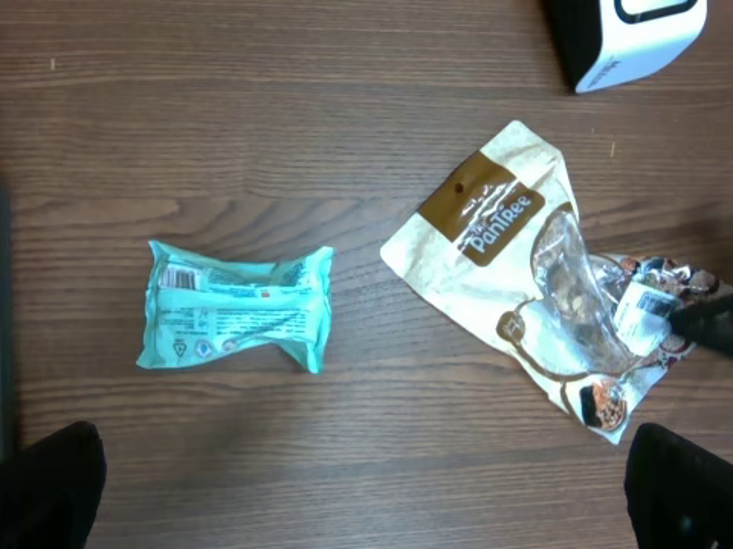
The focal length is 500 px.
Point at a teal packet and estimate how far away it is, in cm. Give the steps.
Pixel: (225, 307)
Edges: (146, 304), (330, 311)
Span in the image = sqrt((330 - 146)**2 + (311 - 304)**2) = 184 px
Actual span ~ 12.2 cm
Depth = focal length * actual span / span in the image = 500 * 12.2 / 184 = 33.2 cm
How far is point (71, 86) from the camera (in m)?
0.344
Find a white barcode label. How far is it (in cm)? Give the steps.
Pixel: (646, 305)
Edges: (631, 351), (655, 290)
Span in the image = sqrt((655 - 631)**2 + (351 - 290)**2) = 66 px
Actual span ~ 5.5 cm
Depth = focal length * actual span / span in the image = 500 * 5.5 / 66 = 41.7 cm
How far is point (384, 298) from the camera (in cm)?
36.8
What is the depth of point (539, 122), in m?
0.399
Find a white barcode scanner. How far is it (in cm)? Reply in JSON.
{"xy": [622, 37], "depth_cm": 34.7}
